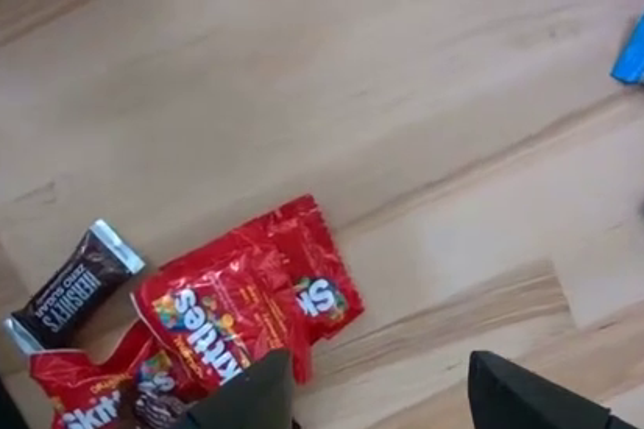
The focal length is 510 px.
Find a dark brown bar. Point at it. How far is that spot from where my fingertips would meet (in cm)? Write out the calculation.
Where the fingertips would meet: at (383, 372), depth: about 11.0 cm
Dark brown bar: at (77, 283), depth: about 23.8 cm
Forward = object depth - fingertip depth = 23.8 - 11.0 = 12.8 cm
Right of the fingertips: about -13.3 cm
Down from the fingertips: about -2.0 cm
Total distance = sqrt(forward^2 + right^2 + down^2) = sqrt(12.8^2 + (-13.3)^2 + (-2.0)^2) = 18.6 cm
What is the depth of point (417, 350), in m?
0.261
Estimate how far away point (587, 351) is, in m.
0.265
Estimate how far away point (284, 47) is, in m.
0.239
